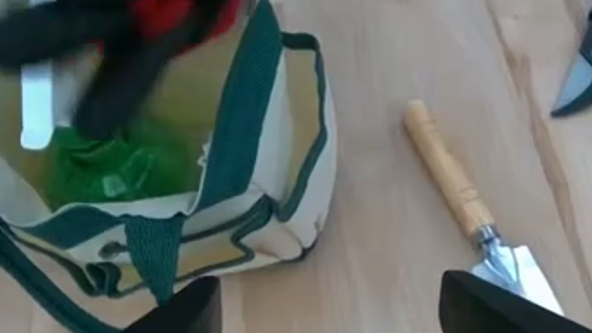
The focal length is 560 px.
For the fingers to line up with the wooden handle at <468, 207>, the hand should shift 10 centimetres right.
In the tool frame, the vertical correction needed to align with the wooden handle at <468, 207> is 6 centimetres down.
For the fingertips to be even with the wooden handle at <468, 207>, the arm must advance 19 centimetres.
